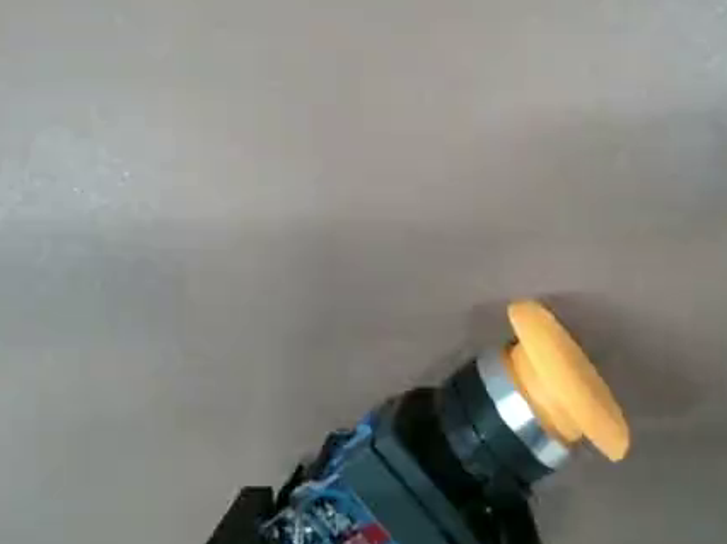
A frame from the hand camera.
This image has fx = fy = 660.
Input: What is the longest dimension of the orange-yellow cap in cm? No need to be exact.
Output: 4 cm
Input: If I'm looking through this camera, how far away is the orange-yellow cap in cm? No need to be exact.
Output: 13 cm
